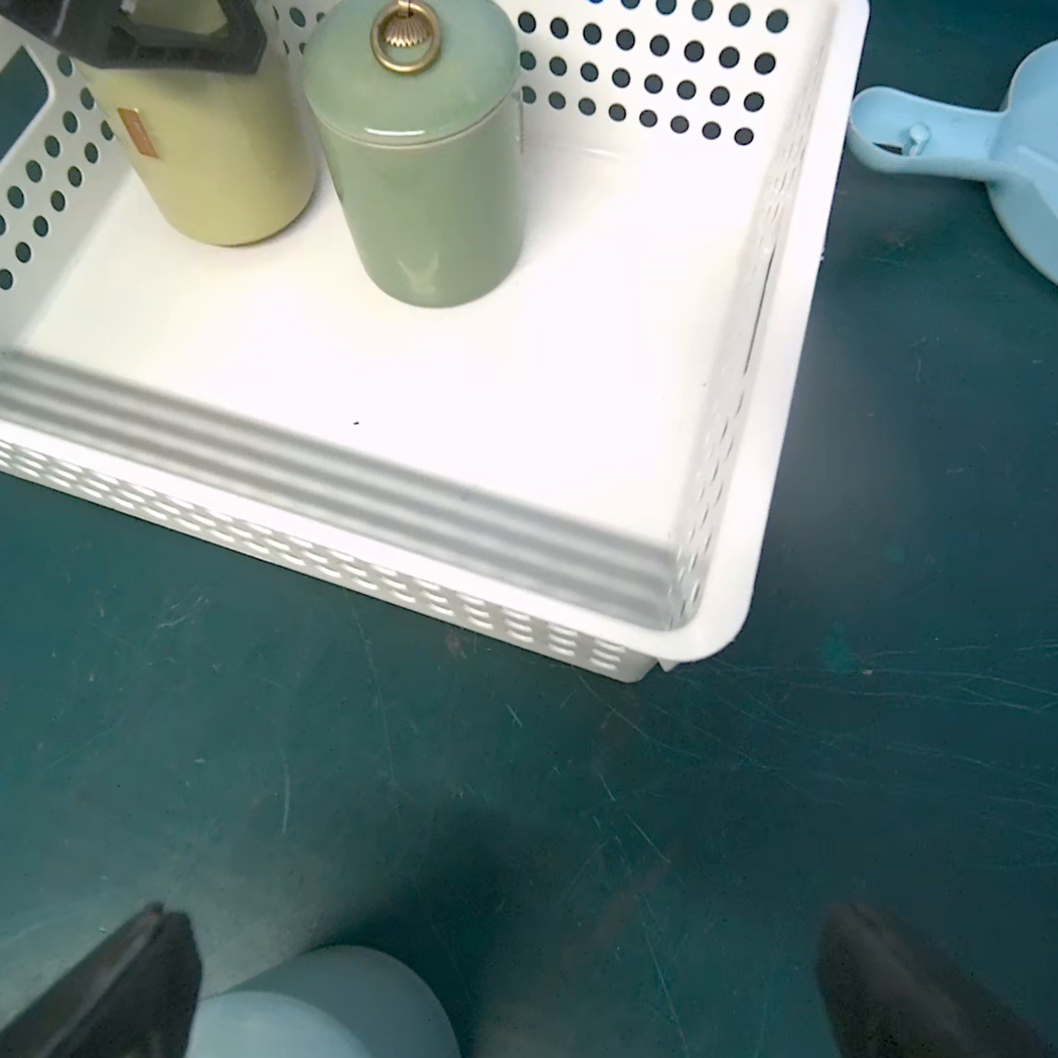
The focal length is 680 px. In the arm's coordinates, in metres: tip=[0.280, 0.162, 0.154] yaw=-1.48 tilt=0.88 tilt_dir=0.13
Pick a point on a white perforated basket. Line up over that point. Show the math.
White perforated basket: at (511, 463)
Where the gripper would land: (530, 924)
Error right in the picture ≈ -0.005 m
Error up in the picture ≈ 0.165 m
Picture right, in the arm's axes = (cos(yaw), sin(yaw)) = (cos(-1.48), sin(-1.48)) = (0.091, -0.996)
Picture up, in the arm's axes = (-sin(yaw), cos(yaw)) = (0.996, 0.091)
Move = error right × picture right + error up × picture up = -0.005 × (0.091, -0.996) + 0.165 × (0.996, 0.091) = (0.164, 0.020) m
Target = tip + move = (0.280, 0.162) + (0.164, 0.020) = (0.444, 0.182) m
Length of the move = √(0.164² + 0.020²) = 0.165 m
Lined up to begin with (within 0.02 m)? 0.165 ≥ 0.02, so no
